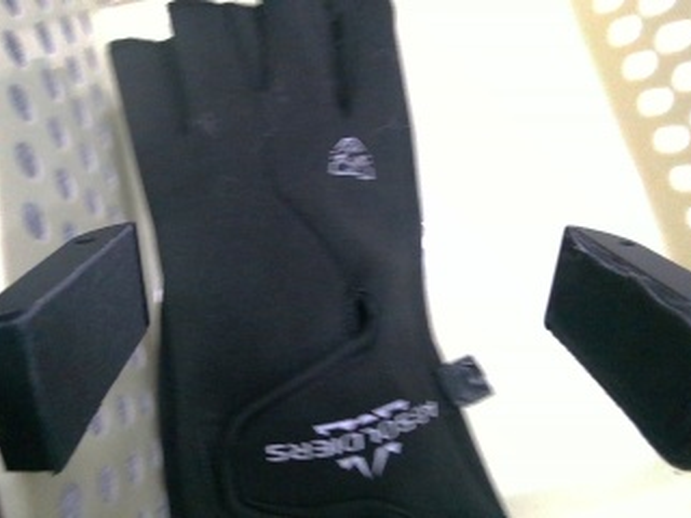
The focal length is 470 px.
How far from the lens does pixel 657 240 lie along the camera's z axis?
0.606 feet

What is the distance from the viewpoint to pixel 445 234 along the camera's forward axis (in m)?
0.17

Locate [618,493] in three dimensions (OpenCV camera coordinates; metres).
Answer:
(0.091, 0.079, 0.162)

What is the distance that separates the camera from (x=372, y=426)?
132 millimetres

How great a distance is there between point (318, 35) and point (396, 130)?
42 millimetres

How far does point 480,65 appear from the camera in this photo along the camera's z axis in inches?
7.45

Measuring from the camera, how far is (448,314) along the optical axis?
0.17 metres

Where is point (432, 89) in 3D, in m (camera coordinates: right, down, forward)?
(0.034, -0.066, 0.185)

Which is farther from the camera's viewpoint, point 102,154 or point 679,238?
point 679,238

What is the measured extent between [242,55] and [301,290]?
81 millimetres

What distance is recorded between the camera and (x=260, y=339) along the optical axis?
0.14 meters

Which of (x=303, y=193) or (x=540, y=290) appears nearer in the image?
(x=303, y=193)

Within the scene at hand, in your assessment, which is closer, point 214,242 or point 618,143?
point 214,242

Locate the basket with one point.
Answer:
[681,139]

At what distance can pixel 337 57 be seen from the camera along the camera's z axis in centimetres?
16.2

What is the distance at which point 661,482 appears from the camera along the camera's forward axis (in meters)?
0.16

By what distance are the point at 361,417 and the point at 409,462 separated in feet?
0.06

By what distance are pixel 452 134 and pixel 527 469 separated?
0.399 ft
